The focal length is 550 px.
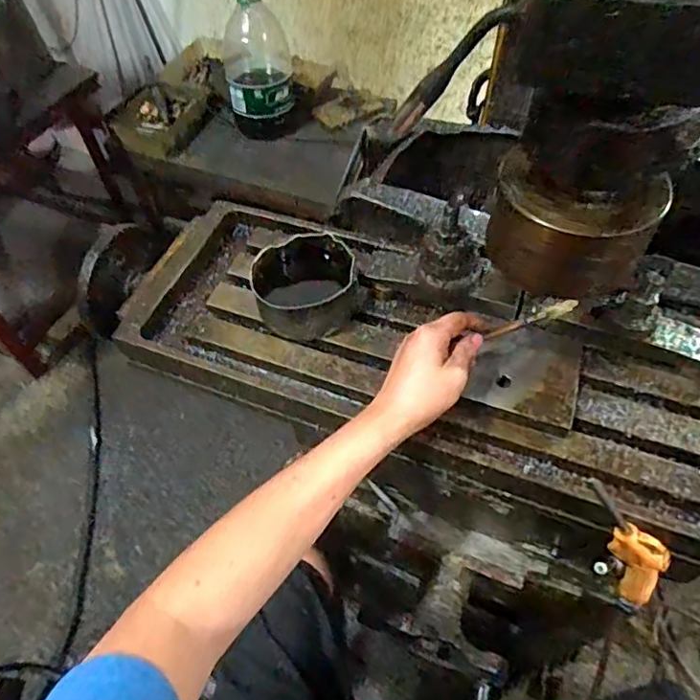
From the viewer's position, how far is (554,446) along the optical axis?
0.512 metres

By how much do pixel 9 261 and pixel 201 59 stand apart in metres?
1.069

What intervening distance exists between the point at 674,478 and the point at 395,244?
373 millimetres

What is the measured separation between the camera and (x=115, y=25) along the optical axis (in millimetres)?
1815

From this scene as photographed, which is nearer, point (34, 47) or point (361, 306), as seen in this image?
point (361, 306)

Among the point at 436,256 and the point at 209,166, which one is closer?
the point at 436,256

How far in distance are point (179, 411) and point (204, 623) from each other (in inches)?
50.68

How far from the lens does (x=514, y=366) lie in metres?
0.544

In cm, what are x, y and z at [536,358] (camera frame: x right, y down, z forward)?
(18.1, 0.7, 54.6)

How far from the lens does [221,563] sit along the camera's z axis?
0.364 m

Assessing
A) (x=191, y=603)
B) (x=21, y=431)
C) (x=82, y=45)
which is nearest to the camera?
(x=191, y=603)

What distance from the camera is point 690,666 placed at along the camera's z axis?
1197 millimetres

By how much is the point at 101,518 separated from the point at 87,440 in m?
0.217

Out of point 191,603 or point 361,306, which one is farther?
point 361,306

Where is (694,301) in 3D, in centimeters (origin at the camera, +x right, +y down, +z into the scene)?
(35.4, -5.1, 58.3)

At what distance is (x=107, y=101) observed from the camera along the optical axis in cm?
198.9

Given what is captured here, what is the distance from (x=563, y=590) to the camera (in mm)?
638

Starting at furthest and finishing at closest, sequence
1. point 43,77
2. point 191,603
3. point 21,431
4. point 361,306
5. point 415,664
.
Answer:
point 21,431 → point 43,77 → point 415,664 → point 361,306 → point 191,603

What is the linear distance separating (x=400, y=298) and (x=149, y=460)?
114.9 cm

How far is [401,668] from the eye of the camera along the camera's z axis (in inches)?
46.38

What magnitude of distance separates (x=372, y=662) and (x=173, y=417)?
80.4cm

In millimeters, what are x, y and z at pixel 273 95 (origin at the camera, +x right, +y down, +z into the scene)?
(-203, -672, 1409)

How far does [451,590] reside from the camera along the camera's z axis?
62.4 cm
